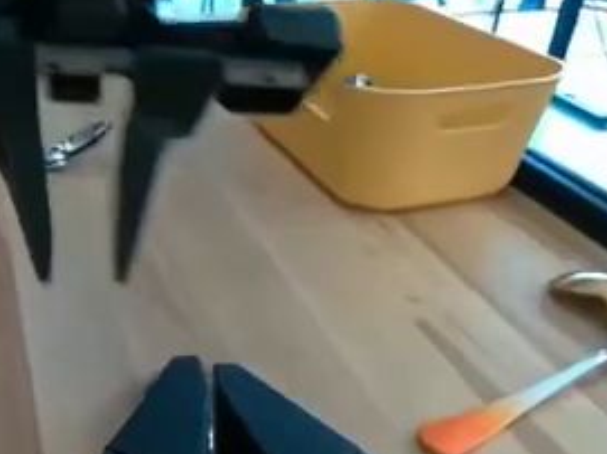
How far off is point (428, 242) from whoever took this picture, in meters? 0.429 m
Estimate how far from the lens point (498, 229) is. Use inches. 17.7 in
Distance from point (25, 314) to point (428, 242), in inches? 8.9 in
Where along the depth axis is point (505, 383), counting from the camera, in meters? 0.330 m
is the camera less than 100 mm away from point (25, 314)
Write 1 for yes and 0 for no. 0
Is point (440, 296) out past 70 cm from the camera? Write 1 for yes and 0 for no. 0
